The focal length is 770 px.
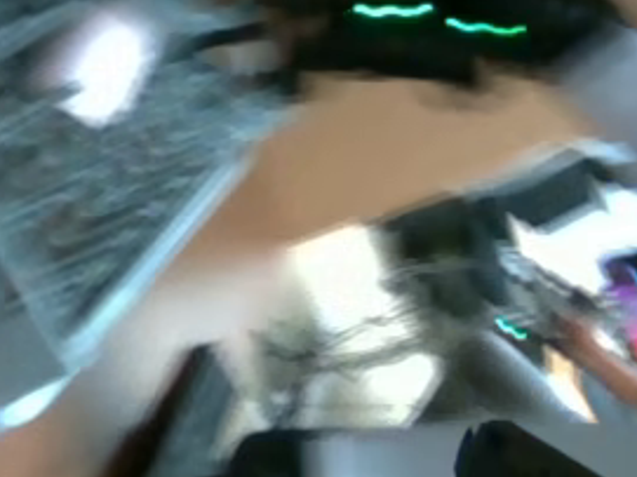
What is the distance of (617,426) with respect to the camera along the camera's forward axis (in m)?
0.436

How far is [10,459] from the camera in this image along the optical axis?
47.6 centimetres

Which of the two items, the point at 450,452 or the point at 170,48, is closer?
the point at 450,452

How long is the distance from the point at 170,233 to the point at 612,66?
14.99 inches

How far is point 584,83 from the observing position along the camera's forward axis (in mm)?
462

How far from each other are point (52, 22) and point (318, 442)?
1.361 feet

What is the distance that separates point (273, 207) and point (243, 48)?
0.478 metres

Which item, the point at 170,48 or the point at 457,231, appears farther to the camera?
the point at 457,231

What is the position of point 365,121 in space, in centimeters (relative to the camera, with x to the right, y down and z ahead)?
(5.4, -14.6, 96.8)

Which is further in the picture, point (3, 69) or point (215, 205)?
point (215, 205)

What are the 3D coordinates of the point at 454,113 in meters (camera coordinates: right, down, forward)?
(0.155, -0.149, 0.946)

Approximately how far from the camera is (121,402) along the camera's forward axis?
1.969ft

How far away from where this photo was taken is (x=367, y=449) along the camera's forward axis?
48.6cm

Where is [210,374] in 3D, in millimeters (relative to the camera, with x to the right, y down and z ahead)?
(-102, 126, 711)

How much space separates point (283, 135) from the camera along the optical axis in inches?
39.11

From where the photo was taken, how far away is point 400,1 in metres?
0.503

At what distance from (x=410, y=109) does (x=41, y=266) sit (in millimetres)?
553

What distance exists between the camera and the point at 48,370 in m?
0.417

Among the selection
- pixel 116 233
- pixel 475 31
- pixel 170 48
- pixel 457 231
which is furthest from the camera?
pixel 457 231

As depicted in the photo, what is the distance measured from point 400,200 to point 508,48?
1.766 feet

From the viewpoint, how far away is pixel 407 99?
94.7 cm

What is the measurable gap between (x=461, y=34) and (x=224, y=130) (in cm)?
39.0

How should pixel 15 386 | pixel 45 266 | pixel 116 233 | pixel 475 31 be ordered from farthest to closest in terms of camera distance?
pixel 116 233
pixel 45 266
pixel 475 31
pixel 15 386
